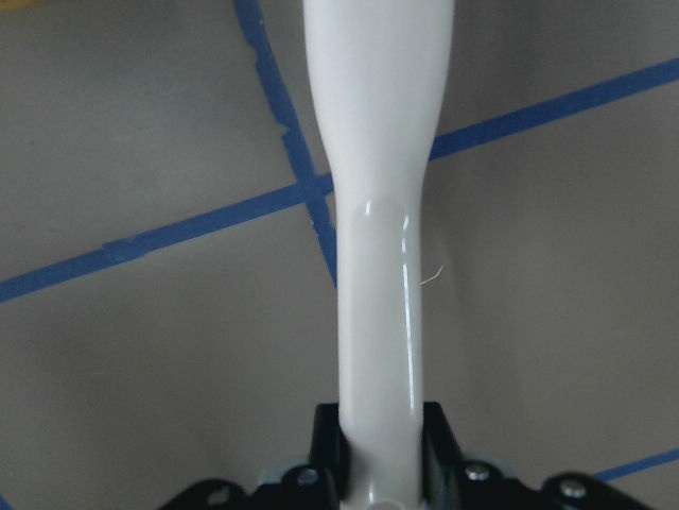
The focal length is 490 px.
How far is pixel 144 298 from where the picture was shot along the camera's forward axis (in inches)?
9.58

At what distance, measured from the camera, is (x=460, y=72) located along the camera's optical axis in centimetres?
21.3

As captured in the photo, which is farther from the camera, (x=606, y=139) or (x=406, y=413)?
(x=606, y=139)

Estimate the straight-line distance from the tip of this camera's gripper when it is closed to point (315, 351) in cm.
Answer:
10.7

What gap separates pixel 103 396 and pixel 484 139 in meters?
0.236

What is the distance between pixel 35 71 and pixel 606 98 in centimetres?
24.6

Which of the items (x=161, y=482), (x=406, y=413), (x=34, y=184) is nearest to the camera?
(x=406, y=413)

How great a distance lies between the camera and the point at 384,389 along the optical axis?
0.447ft

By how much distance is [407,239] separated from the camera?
138 mm

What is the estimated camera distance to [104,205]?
8.79 inches

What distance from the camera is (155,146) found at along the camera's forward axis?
215 millimetres

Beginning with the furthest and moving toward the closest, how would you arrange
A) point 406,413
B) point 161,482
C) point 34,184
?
point 161,482 → point 34,184 → point 406,413

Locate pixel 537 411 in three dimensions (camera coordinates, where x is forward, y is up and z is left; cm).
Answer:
(29.4, -9.3, -11.7)

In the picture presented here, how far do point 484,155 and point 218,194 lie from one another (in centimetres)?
12.4

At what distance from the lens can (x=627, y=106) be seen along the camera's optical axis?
0.737 feet

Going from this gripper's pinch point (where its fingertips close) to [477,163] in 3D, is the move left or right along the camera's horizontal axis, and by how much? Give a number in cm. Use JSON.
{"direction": "right", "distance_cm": 5.2}

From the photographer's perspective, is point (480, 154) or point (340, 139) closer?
point (340, 139)

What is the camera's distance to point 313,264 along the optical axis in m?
0.244

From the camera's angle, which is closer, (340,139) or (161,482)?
(340,139)

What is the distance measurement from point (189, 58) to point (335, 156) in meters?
0.100

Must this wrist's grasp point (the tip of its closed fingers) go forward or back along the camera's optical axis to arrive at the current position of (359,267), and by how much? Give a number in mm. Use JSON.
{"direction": "back", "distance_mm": 23}

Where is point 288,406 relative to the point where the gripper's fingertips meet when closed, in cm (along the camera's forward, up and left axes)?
(11.7, -2.7, 4.2)

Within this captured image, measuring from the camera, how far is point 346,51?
13.3 cm

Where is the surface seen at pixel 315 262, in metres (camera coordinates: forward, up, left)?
(0.243, -0.003, 0.012)

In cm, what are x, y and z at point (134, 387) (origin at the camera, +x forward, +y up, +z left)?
(26.4, -7.0, 11.1)

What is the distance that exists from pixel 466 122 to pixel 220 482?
0.179m

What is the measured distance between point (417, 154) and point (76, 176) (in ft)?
0.521
